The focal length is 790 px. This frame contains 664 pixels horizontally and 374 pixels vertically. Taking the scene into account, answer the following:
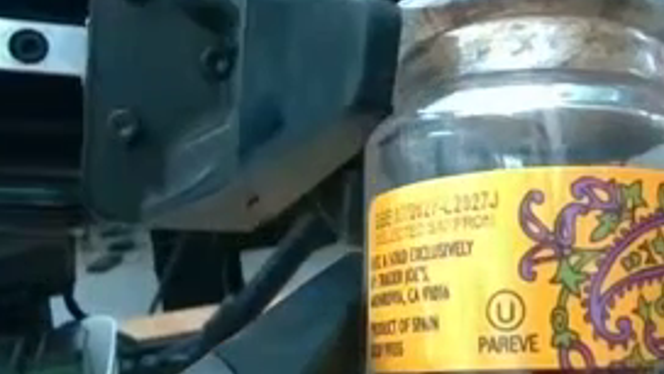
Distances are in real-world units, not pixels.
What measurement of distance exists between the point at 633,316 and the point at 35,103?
123 mm

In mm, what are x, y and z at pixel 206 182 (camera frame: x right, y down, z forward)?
(-20, -1, 133)

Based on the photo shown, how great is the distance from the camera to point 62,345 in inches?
21.99

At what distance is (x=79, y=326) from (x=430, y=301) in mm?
548

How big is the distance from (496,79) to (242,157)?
0.161 ft

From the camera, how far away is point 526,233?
0.250 ft

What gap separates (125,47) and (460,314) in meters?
0.086

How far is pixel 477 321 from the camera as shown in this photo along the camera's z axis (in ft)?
0.253

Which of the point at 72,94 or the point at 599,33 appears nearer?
the point at 599,33

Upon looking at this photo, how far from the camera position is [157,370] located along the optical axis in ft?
2.145

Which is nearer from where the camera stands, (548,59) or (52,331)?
(548,59)

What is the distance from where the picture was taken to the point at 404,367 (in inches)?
3.22

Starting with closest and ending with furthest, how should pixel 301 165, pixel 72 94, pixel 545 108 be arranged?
pixel 545 108
pixel 301 165
pixel 72 94

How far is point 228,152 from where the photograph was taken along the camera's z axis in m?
0.126

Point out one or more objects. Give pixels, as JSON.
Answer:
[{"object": "small round glass spice jar", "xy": [555, 277]}]

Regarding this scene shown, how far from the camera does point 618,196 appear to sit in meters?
0.075

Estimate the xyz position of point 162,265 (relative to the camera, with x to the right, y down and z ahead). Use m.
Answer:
(-0.186, 0.087, 0.938)

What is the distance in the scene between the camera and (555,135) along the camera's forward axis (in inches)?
3.07
